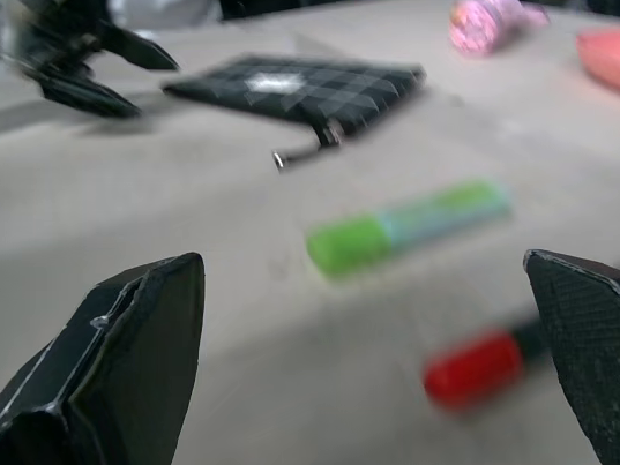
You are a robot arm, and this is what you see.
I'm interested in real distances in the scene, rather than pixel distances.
Query: Quick check: how far is point (x=432, y=338) from point (x=249, y=111)?
Result: That's roughly 0.263m.
Query: What's the spatial distance between point (x=261, y=166) and point (x=391, y=235)?
Result: That's roughly 0.125m.
Query: What's the depth to point (x=261, y=166)?
Result: The depth is 0.311m.
Query: What's the range from the camera to point (x=461, y=102)?
Result: Looks like 0.382m.
Query: Is it the case that point (x=607, y=293) lies farther from the camera than point (x=391, y=235)?
Result: no
